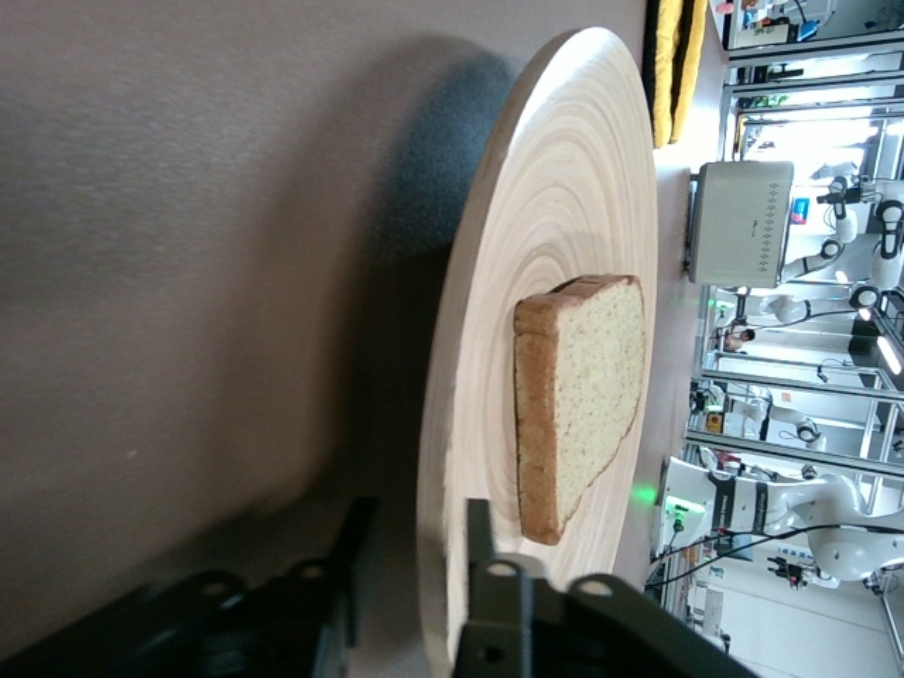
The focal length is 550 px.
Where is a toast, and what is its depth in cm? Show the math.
Position in the image: (578, 397)
Edges: (579, 277), (579, 503)
Size in pixels = 503 − 277 = 226 px
True size ≈ 11.8 cm
Depth = focal length × true size ÷ size in pixels = 550 × 11.8 ÷ 226 = 28.7 cm
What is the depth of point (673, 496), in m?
1.224
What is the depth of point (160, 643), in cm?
9.4
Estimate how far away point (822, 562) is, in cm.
103.6
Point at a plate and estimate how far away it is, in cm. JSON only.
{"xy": [567, 156], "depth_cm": 24.1}
